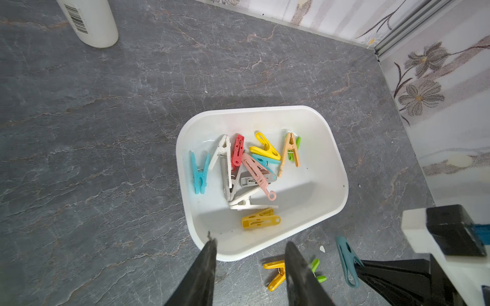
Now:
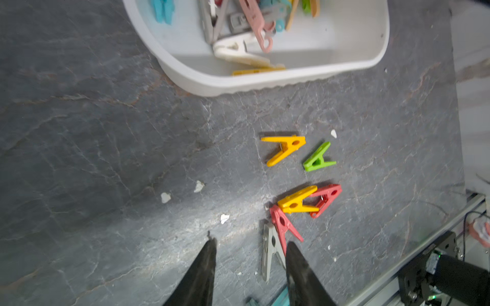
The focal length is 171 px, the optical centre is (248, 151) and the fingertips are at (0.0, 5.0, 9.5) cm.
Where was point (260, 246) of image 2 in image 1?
out of view
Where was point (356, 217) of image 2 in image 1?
out of view
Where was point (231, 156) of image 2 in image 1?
[240, 284]
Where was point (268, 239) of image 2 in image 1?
out of view
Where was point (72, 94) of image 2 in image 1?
[139, 254]
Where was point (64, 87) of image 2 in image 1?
[135, 250]
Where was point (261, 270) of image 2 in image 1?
out of view
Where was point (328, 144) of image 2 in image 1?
[318, 261]
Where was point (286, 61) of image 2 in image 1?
[280, 199]
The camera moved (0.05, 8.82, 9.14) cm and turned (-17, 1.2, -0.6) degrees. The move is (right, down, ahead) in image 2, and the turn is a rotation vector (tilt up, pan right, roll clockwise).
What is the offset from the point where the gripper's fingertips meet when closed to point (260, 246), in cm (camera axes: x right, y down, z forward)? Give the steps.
Match in image 1: out of view, so can't triangulate
Depth by eye ~ 19.0 cm
Right of the camera ~ 1.3 cm
Down from the camera ~ 9.9 cm
From the fingertips = (right, down, depth) - fingertips = (1.3, 9.9, 19.0) - (0.0, 5.0, 9.5) = (1.3, 4.9, 9.5) cm
Between the fingers? no
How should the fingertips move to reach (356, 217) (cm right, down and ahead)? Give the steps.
Match in image 1: out of view, so can't triangulate
Depth by eye ~ 25.4 cm
Right of the camera ~ 15.9 cm
Down from the camera ~ 9.1 cm
From the fingertips = (right, down, depth) - fingertips = (15.9, 9.1, 25.4) - (0.0, 5.0, 9.5) = (15.9, 4.1, 15.9) cm
Between the fingers? no
